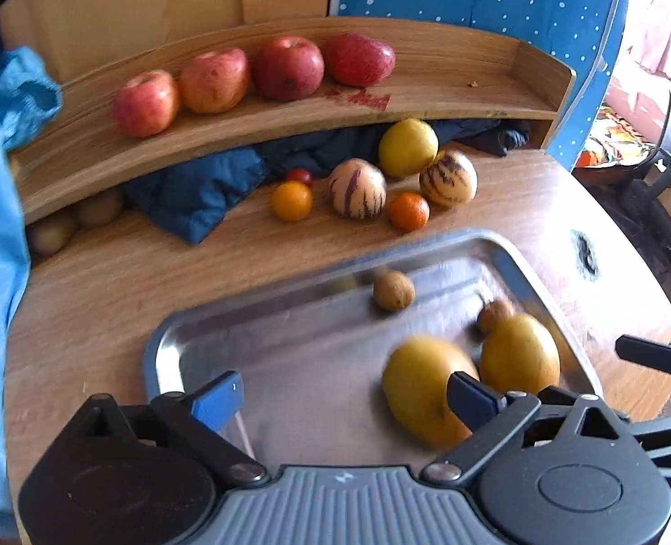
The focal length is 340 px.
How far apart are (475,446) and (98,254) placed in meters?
0.323

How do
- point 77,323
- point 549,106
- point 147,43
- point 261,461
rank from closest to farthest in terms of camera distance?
point 261,461 → point 77,323 → point 147,43 → point 549,106

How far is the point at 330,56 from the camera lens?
0.913 feet

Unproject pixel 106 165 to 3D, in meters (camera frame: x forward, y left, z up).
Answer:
(0.229, 0.199, 0.096)

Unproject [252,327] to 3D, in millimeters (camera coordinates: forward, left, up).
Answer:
(222, 57, -38)

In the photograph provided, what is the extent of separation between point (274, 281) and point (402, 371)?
4.29 inches

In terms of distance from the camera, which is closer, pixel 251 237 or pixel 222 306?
pixel 222 306

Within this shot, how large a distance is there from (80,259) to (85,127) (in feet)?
0.468

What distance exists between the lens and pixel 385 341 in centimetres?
22.2

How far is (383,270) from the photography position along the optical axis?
24.7 cm

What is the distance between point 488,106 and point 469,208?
5.16 inches

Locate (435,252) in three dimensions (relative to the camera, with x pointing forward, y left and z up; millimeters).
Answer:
(258, -79, 17)

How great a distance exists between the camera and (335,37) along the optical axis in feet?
0.907

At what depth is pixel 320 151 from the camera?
11.98 inches

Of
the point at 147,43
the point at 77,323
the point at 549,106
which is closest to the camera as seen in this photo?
the point at 77,323

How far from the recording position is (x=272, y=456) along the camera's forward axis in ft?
0.574

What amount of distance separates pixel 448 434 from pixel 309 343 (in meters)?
0.107

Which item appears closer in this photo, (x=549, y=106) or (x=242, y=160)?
(x=242, y=160)

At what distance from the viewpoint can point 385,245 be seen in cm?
27.2

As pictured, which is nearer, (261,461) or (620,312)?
(261,461)

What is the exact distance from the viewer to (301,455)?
0.579ft

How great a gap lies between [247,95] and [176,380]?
0.261 metres

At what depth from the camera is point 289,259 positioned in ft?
0.856
